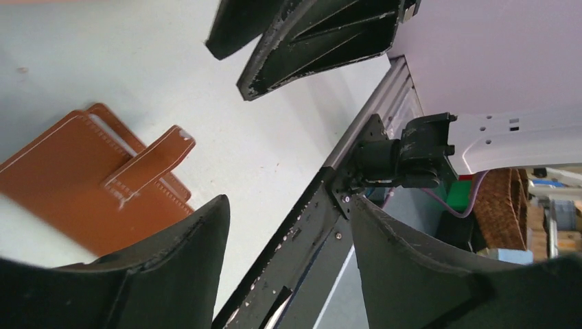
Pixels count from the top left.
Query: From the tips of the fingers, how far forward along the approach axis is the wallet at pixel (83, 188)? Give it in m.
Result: Roughly 0.025 m.
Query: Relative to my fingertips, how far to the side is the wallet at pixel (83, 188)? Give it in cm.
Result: About 12.9 cm to the left, I think.
